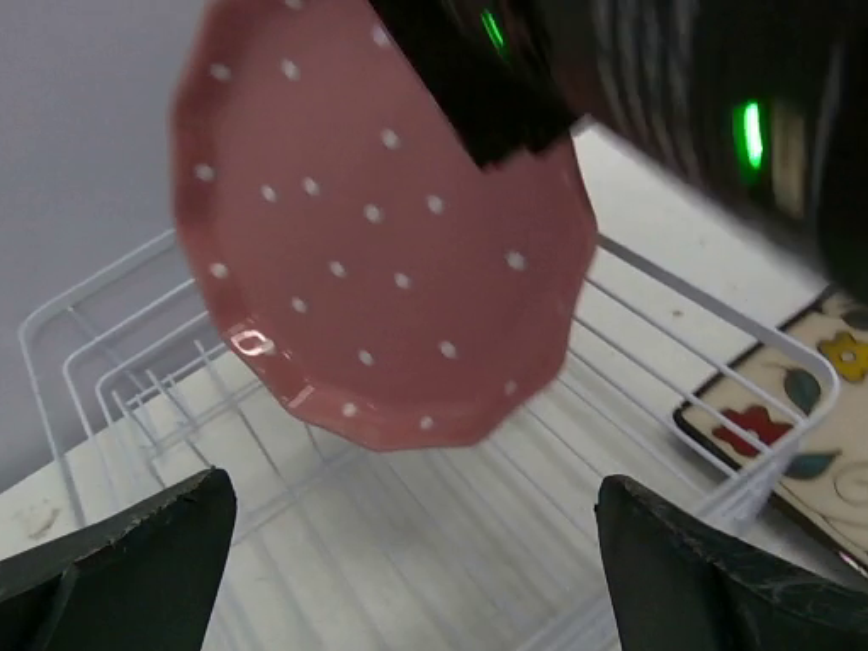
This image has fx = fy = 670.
The lateral correction needed for the pink dotted plate at (389,281) is to the left.
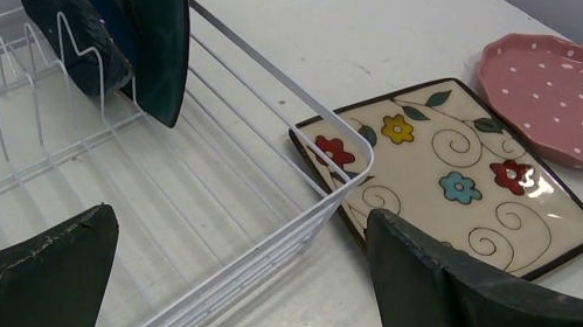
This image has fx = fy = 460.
The lateral correction needed for the patterned square plate at (455,171) is to the right.
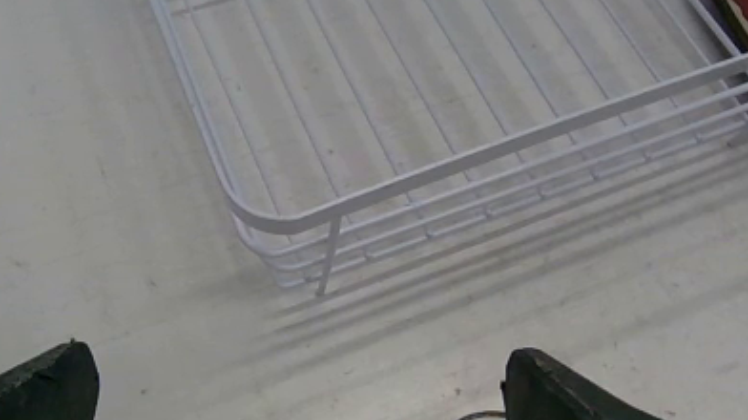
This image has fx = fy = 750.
The lateral correction needed for the rack at (424,48) is to the right.
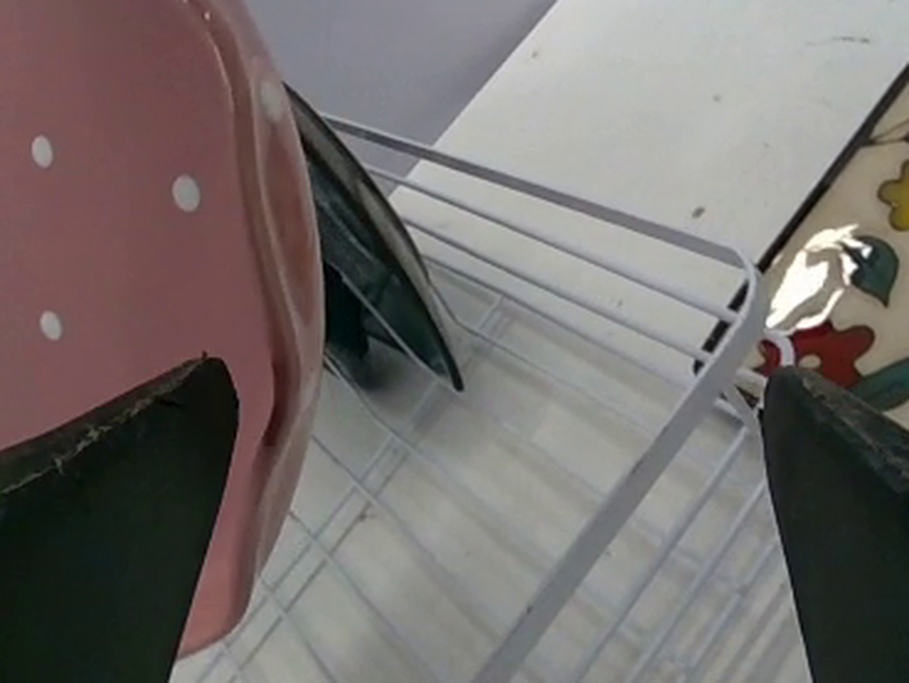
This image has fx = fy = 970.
The lateral correction needed for the pink dotted plate at (35,196) is to the left.
